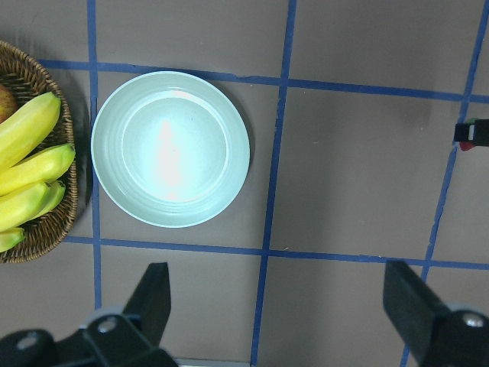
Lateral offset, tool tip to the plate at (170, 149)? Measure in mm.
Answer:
123 millimetres left
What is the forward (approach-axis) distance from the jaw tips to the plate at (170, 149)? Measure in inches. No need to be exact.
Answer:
12 inches
